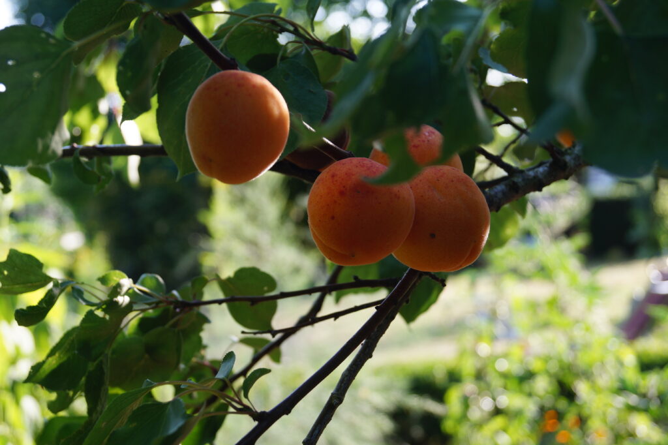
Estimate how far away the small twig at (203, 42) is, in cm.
42.5
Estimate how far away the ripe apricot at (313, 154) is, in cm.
53.0
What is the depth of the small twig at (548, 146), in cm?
50.0
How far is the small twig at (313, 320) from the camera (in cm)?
47.5
